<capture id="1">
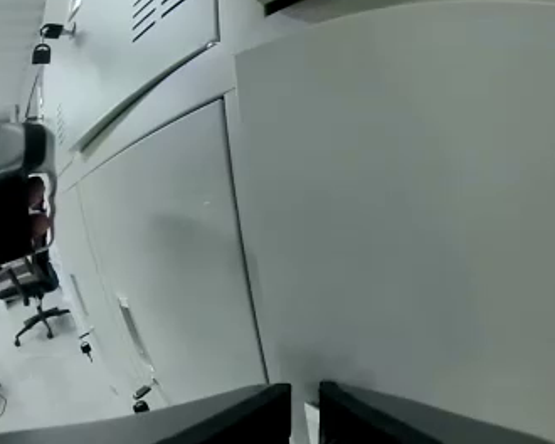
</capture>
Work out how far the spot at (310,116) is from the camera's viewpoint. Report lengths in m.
0.096 meters.
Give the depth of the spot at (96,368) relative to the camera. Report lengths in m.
About 1.226 meters.
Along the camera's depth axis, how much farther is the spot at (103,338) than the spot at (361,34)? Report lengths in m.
Around 0.322 meters, I think.
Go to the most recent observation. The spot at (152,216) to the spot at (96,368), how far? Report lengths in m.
Estimated: 1.694 meters.
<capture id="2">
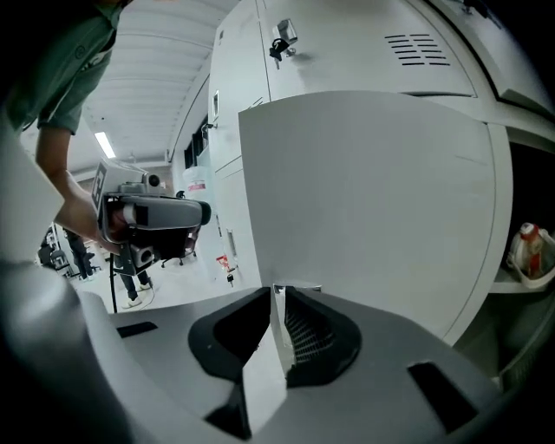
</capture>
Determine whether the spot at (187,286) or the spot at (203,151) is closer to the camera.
The spot at (187,286) is in front.
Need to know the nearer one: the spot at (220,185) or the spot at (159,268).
Closer: the spot at (220,185)
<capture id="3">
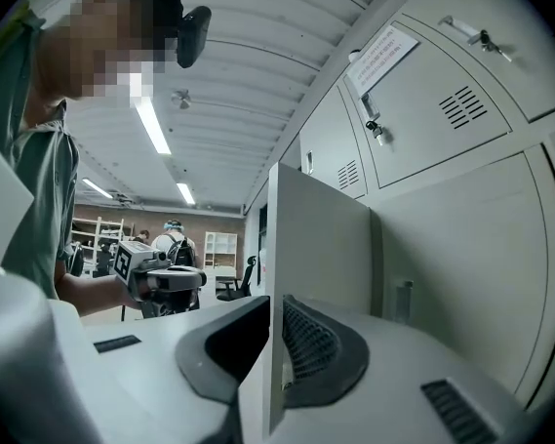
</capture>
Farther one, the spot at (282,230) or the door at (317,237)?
It's the door at (317,237).
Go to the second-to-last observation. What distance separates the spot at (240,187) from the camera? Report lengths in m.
Maybe 0.312 meters.
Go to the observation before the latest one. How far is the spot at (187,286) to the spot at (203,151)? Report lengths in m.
2.382 meters
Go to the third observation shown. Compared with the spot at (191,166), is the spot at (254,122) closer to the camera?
Yes.
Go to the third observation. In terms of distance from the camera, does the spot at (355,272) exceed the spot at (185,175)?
No.
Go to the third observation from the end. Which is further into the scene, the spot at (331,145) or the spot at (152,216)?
My answer is the spot at (152,216).
